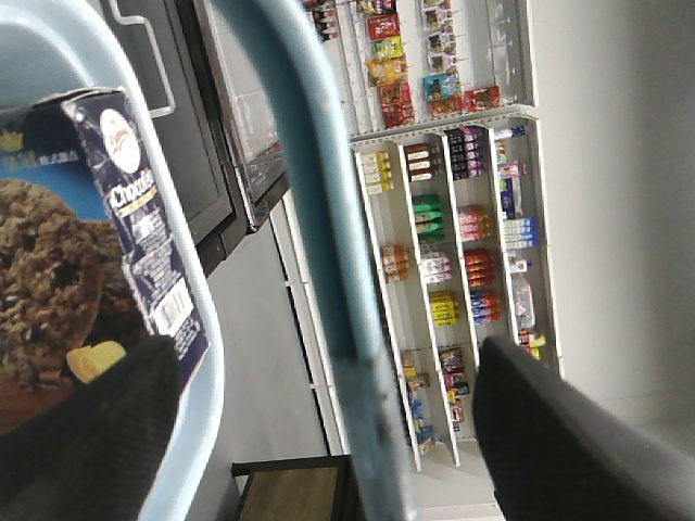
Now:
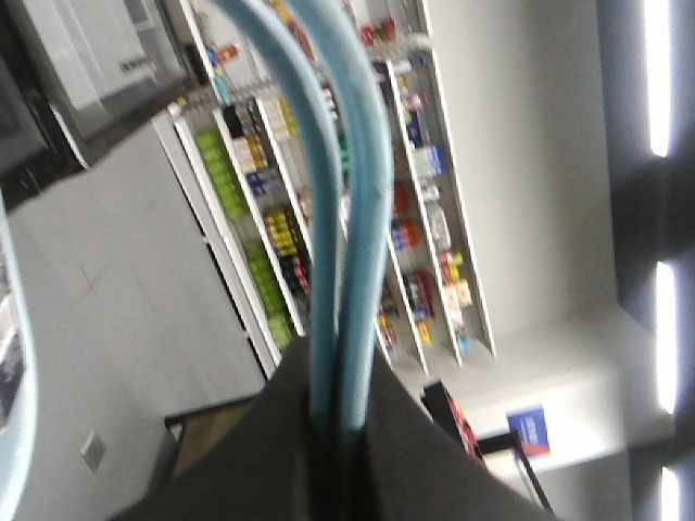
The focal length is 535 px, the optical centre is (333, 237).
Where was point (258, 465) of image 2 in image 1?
on the gripper
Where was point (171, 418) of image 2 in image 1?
[237, 466]
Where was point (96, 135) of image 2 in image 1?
[259, 197]
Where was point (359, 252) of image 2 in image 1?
moved
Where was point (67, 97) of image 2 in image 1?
[244, 162]
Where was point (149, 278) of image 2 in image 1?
[235, 318]
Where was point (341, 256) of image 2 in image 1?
moved
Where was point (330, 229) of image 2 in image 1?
moved
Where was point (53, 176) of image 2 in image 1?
[234, 238]
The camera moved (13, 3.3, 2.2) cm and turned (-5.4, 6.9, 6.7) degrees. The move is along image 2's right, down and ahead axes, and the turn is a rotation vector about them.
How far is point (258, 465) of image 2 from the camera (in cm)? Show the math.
Match in image 1: it moves with the camera, so can't triangulate
Depth ≈ 7.2 cm
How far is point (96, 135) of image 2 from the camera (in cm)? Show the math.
Match in image 1: (259, 197)
Lens distortion: small
With the camera's turn undone = (259, 197) rotated by (5.4, -6.9, -6.7) degrees = (183, 157)
Disparity in x = 183 - 96 = 87 px
Pixels from centre = 183 - 333 = -150 px
Depth = (focal length * move right - pixels from centre * move ahead) / disparity = (535 * 13 - (-150) * 2.2) / 87 = (6955 - (-330)) / 87 = 7285 / 87 = 83.7 cm
